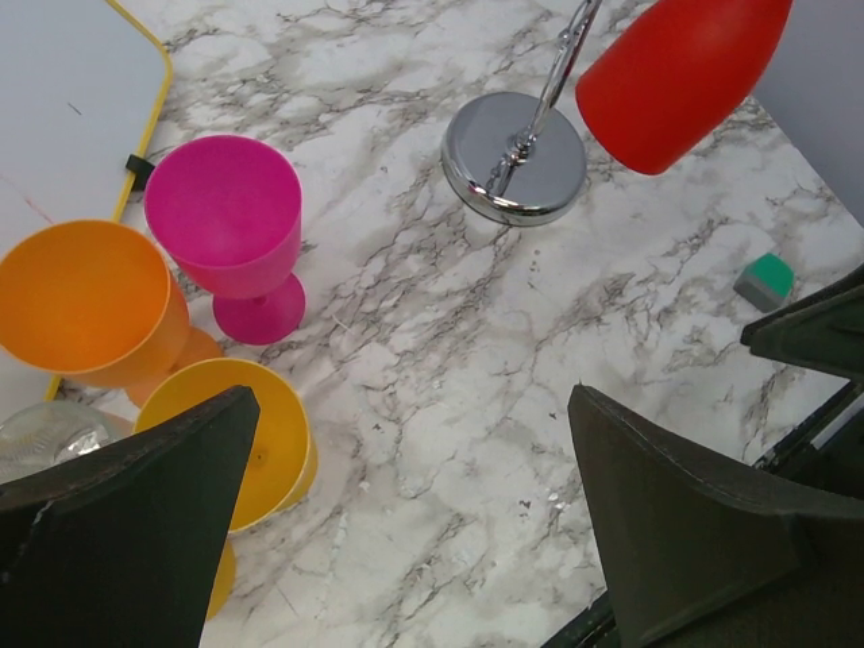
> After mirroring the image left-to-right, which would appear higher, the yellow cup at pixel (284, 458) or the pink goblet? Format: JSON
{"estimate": "the pink goblet"}
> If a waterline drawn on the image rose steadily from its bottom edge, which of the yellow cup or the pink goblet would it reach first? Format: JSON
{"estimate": "the yellow cup"}
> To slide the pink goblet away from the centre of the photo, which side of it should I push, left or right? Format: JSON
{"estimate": "right"}
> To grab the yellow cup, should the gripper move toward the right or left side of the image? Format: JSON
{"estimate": "left"}
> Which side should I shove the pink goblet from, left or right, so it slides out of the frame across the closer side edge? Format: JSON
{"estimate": "right"}
